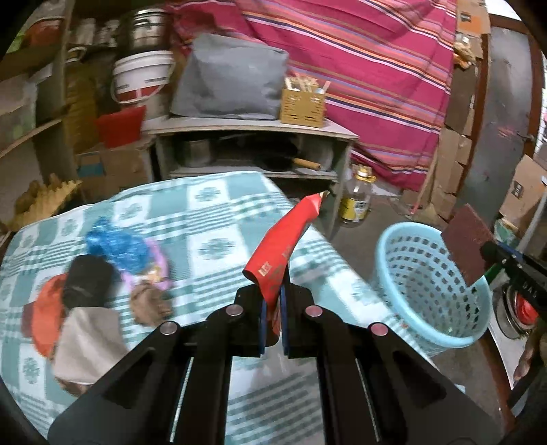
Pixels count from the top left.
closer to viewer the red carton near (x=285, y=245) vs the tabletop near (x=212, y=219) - The red carton
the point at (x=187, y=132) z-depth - 30.5 inches
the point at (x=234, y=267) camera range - 10.3 inches
